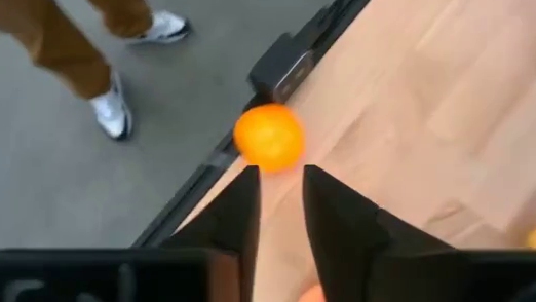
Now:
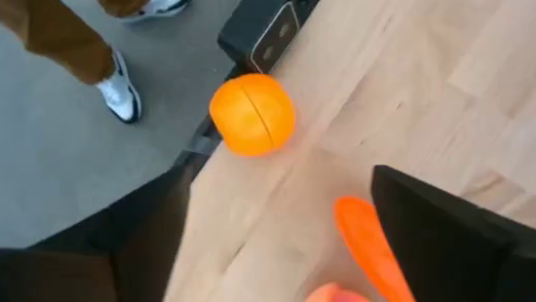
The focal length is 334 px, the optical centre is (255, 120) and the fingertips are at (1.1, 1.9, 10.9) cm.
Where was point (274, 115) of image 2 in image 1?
[288, 139]
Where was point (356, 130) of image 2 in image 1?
[352, 158]
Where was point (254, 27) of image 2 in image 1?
[279, 68]
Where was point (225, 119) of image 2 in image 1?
[248, 139]
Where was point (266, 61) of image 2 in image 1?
[284, 95]
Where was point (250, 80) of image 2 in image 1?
[271, 109]
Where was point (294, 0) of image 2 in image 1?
[309, 50]
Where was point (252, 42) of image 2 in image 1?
[276, 80]
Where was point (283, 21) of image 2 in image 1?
[301, 66]
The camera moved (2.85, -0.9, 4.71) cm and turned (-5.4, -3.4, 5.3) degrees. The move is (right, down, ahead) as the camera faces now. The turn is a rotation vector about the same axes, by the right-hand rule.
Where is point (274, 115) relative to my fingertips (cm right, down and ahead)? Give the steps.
Same point in image 1: (288, 139)
Lens distortion: small
With the camera's turn undone = (288, 139) rotated by (5.4, 3.4, -5.3) degrees = (308, 103)
Shift in x = 308 - 274 = 34 px
Pixels from centre = 308 - 255 = 53 px
Depth = (focal length * move right - pixels from centre * move ahead) / shift = (334 * 2.85 - 53 * 4.71) / 34 = (951.9 - 249.63) / 34 = 702.27 / 34 = 20.7 cm
Right of the camera = (x - centre x) * depth / focal length = (274 - 255) * 20.7 / 334 = 1.2 cm
Down from the camera = (y - centre y) * depth / focal length = (115 - 120) * 20.7 / 334 = -0.3 cm
Offset = (right, down, depth) - fingertips = (1.2, -0.3, 20.7) - (1.1, 1.9, 10.9) = (0.1, -2.2, 9.8) cm
Between the fingers? no
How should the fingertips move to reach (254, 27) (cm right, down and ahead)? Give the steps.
Same point in image 1: (279, 68)
Lens distortion: small
With the camera's turn undone = (279, 68) rotated by (5.4, 3.4, -5.3) degrees = (293, 32)
Shift in x = 293 - 254 = 39 px
Pixels from centre = 293 - 255 = 38 px
Depth = (focal length * move right - pixels from centre * move ahead) / shift = (334 * 2.85 - 38 * 4.71) / 39 = (951.9 - 178.98) / 39 = 772.92 / 39 = 19.8 cm
Right of the camera = (x - centre x) * depth / focal length = (254 - 255) * 19.8 / 334 = -0.1 cm
Down from the camera = (y - centre y) * depth / focal length = (27 - 120) * 19.8 / 334 = -5.5 cm
Offset = (right, down, depth) - fingertips = (-0.1, -5.5, 19.8) - (1.1, 1.9, 10.9) = (-1.2, -7.4, 8.9) cm
Between the fingers? no
